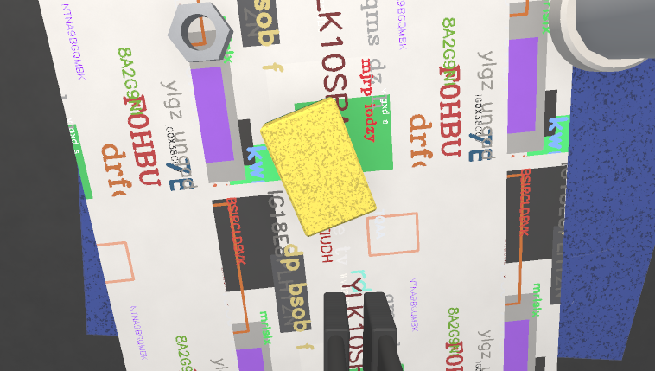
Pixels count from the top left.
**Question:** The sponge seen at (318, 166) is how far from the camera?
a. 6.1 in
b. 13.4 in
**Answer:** b

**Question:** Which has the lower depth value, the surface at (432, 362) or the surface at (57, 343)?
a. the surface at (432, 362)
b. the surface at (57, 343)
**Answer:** a

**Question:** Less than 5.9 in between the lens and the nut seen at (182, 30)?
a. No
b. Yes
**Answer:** a

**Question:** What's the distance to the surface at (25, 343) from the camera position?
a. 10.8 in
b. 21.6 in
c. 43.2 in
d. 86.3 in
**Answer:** c

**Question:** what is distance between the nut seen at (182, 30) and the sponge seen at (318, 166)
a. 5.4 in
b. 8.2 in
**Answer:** a

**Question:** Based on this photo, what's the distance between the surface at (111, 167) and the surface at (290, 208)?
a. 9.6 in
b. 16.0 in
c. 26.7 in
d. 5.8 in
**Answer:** d

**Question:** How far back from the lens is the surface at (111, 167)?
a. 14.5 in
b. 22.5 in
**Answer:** a

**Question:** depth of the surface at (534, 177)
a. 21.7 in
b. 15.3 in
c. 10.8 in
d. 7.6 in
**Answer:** b

